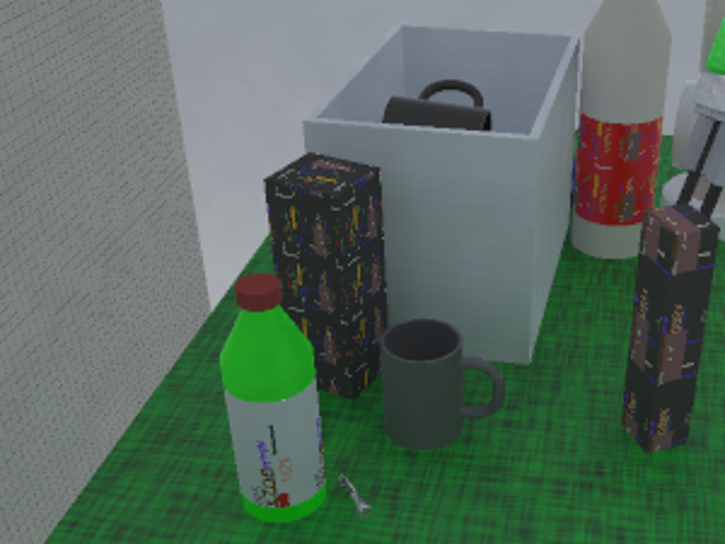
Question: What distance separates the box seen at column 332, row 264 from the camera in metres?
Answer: 0.827 m

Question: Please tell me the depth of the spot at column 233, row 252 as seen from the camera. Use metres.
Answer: 2.494 m

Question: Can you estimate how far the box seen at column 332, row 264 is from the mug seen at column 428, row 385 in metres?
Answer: 0.127 m

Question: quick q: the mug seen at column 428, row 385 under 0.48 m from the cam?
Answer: No

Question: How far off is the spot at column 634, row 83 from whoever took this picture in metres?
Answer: 0.992 m

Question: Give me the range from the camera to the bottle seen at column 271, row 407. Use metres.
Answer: 0.706 m

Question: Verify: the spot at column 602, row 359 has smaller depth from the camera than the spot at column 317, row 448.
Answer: No

